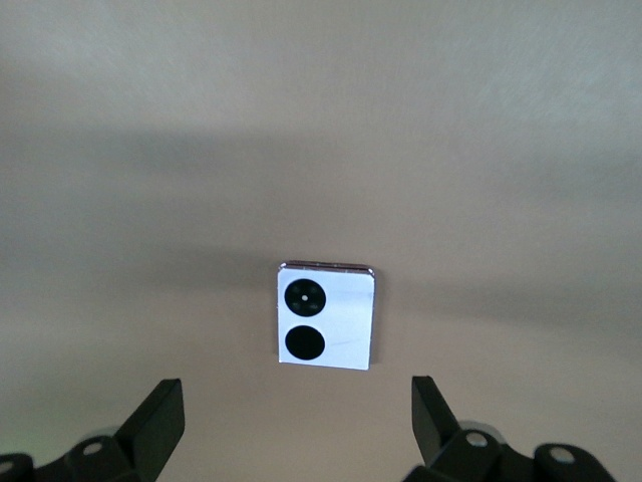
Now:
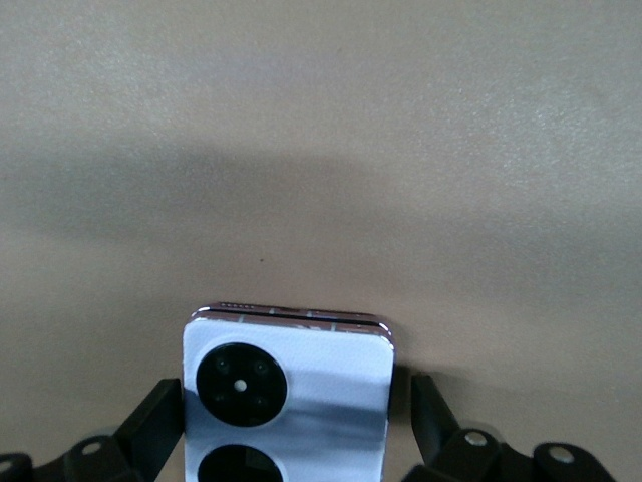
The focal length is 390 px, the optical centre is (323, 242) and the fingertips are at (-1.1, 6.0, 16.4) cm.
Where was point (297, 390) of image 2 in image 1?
[330, 299]
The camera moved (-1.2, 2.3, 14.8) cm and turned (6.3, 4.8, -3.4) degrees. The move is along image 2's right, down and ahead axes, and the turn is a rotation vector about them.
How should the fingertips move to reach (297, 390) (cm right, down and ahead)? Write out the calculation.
Same point in image 1: (330, 299)
Lens distortion: small
Without the rotation = (330, 299) rotated by (-6.3, -4.8, 3.4) degrees = (292, 343)
Disparity in y = 343 - 390 = -47 px
Pixels from centre = 343 - 242 = 101 px
Depth = (focal length * move down - pixels from centre * move ahead) / disparity = (390 * 2.3 - 101 * 14.8) / (-47) = (897 - 1494.8) / (-47) = -597.8 / (-47) = 12.7 cm
Right of the camera = (x - centre x) * depth / focal length = (297 - 323) * 12.7 / 390 = -0.8 cm
Down from the camera = (y - centre y) * depth / focal length = (390 - 242) * 12.7 / 390 = 4.8 cm
Offset = (right, down, depth) - fingertips = (-0.8, 4.8, 12.7) - (-1.1, 6.0, 16.4) = (0.3, -1.2, -3.7) cm
Would the fingertips close on that exact spot? maybe
